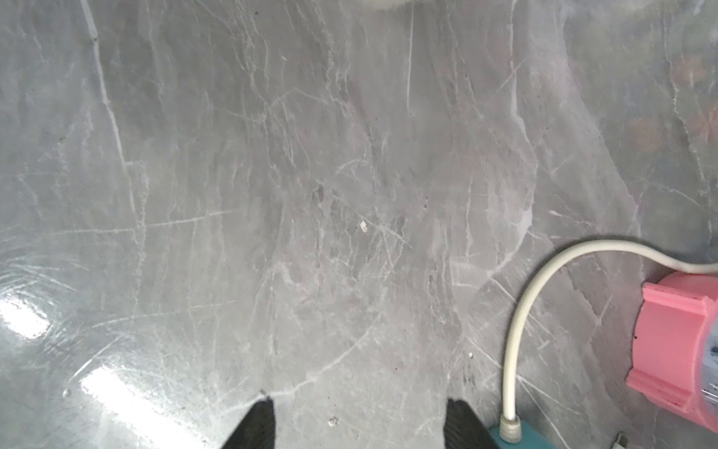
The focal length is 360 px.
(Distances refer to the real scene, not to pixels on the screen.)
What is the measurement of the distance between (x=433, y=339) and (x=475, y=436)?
148mm

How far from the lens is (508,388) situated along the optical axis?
230mm

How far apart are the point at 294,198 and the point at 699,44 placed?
0.348 m

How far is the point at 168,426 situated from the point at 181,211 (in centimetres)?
9.6

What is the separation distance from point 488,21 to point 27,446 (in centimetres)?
30.9

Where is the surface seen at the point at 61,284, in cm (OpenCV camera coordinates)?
(-12.8, 2.4, 16.0)

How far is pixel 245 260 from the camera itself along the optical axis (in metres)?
0.184

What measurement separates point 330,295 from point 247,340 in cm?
4.6

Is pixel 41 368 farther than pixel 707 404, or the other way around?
pixel 707 404

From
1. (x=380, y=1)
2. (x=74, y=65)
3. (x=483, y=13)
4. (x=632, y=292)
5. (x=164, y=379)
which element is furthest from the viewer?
(x=632, y=292)

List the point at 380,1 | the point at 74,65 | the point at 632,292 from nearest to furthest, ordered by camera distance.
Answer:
the point at 74,65
the point at 380,1
the point at 632,292

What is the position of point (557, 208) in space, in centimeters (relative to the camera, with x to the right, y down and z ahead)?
(13.7, -1.1, 24.7)

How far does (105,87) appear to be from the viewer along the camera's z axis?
160 mm

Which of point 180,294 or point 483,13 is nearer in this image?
point 180,294

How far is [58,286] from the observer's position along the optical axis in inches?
6.30

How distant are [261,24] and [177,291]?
128mm

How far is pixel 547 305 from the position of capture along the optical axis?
0.819 ft

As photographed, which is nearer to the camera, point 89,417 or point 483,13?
point 89,417

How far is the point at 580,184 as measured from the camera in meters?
0.253

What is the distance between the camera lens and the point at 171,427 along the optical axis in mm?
178

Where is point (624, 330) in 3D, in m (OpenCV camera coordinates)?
(0.204, 0.076, 0.276)

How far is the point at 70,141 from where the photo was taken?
0.517 ft

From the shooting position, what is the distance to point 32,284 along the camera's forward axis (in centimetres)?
15.7
